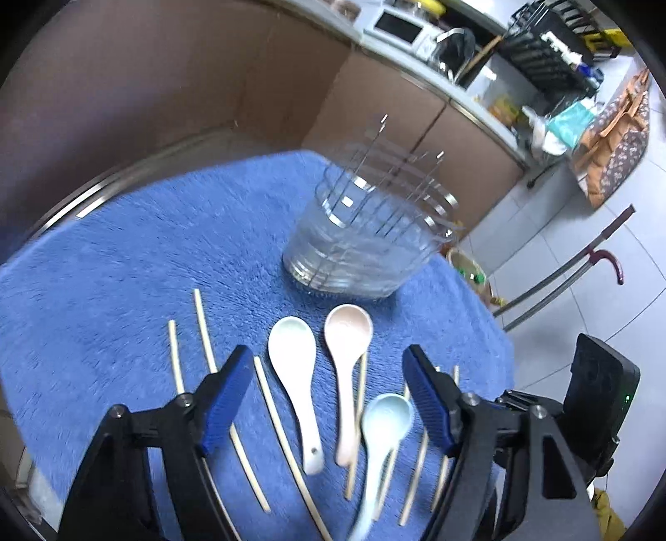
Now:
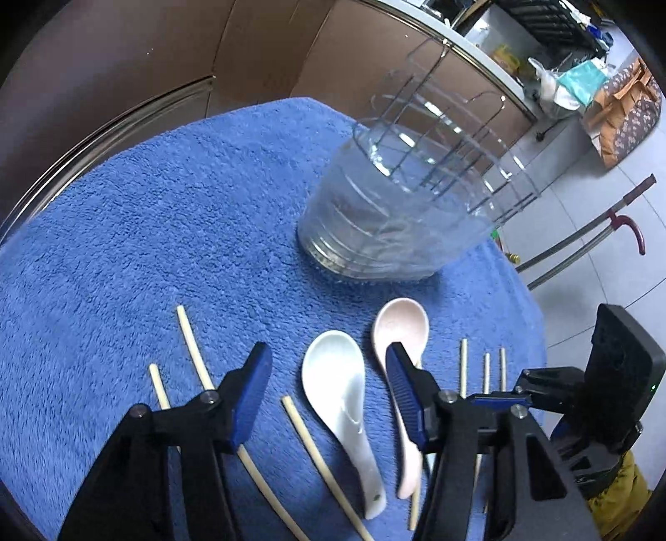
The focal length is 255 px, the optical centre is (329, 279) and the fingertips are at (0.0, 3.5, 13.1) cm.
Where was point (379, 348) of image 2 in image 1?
[328, 339]
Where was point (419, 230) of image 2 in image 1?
[357, 253]
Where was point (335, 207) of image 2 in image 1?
[304, 238]
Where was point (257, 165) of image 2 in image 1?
[261, 205]
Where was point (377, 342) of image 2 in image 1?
[327, 334]
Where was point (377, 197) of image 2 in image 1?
[326, 230]
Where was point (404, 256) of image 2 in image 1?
[353, 274]
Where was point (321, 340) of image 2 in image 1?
[285, 321]
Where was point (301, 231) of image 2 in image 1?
[285, 255]
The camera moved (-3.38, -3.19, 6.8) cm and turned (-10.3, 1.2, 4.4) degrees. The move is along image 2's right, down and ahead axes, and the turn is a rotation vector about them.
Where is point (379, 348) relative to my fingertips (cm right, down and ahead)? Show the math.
Match in image 1: (328, 339)
Lens distortion: small
Without the rotation = (328, 339) rotated by (10.3, -1.2, -4.4) degrees = (325, 292)
Parallax in y = 292 - 348 = -56 px
Pixels from centre = 292 - 279 = 13 px
Depth = (focal length * move down - pixels from centre * move ahead) / parallax = (255 * (-3.19) - 13 * 6.8) / (-56) = (-813.45 - 88.4) / (-56) = -901.85 / (-56) = 16.1 cm
Right of the camera ~ 3.3 cm
Down from the camera ~ 4.6 cm
From the fingertips = (right, down, depth) - fingertips = (3.3, 4.6, 16.1) - (0.0, 3.5, 13.1) = (3.3, 1.1, 3.0) cm
If I closed now, would that point be between the fingertips? no
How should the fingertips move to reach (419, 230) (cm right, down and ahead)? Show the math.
Match in image 1: (357, 253)
Lens distortion: too large to triangulate
Depth ~ 13.7 cm
Right of the camera ~ 5.1 cm
Down from the camera ~ -2.8 cm
From the fingertips = (right, down, depth) - fingertips = (5.1, -2.8, 13.7) - (0.0, 3.5, 13.1) = (5.1, -6.3, 0.6) cm
If I closed now, would that point be between the fingertips? no
